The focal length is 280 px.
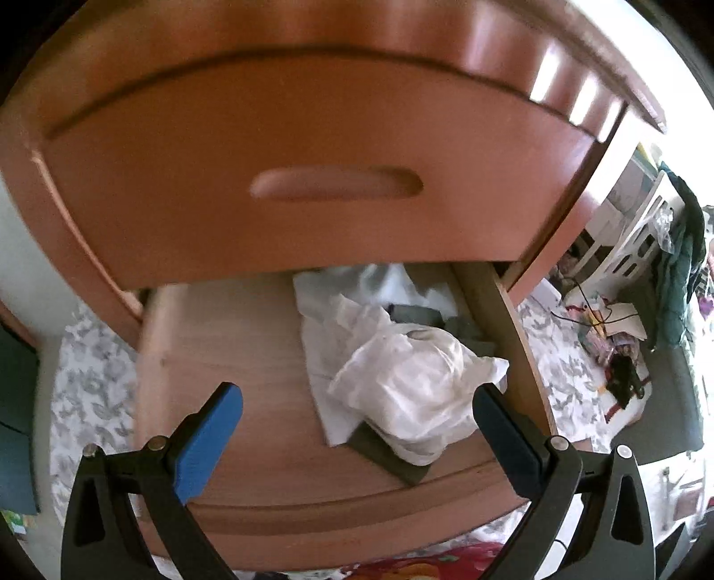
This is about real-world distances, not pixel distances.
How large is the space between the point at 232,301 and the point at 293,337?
8.5cm

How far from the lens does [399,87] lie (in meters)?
0.095

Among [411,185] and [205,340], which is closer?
[411,185]

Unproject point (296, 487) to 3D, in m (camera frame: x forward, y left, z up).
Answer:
(0.198, 0.052, -0.158)

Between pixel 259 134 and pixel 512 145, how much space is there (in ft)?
0.472

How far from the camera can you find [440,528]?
5.45 inches

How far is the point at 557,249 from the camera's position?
0.700 ft

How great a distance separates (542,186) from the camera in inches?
6.08

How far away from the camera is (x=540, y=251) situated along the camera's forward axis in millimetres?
214

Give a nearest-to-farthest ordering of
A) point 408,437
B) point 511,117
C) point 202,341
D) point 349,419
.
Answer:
point 511,117
point 408,437
point 349,419
point 202,341

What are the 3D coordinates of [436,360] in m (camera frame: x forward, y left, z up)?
(0.207, -0.063, -0.043)

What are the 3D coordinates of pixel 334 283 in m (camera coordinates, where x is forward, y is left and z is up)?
(0.278, 0.021, 0.023)

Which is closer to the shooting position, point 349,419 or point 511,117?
point 511,117

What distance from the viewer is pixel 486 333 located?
287 millimetres

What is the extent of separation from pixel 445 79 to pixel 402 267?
0.220 m

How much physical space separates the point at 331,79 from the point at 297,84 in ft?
0.049

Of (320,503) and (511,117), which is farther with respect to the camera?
(320,503)

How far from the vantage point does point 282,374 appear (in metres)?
0.253

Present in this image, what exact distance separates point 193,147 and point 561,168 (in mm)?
234

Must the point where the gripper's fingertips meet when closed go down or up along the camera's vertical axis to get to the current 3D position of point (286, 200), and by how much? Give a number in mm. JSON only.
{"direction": "up", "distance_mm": 95}

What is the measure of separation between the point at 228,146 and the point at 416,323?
7.97 inches

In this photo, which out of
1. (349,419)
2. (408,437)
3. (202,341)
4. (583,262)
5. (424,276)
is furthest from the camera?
(583,262)

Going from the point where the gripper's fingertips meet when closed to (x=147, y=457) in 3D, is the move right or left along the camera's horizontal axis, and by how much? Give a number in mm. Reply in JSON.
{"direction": "left", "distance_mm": 61}

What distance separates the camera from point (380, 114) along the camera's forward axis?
108 mm

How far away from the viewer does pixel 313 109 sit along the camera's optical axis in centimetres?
10.1

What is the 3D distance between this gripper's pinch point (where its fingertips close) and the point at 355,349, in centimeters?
8.6

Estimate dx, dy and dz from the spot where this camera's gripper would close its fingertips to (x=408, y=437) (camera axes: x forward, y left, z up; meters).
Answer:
(0.055, -0.039, -0.062)
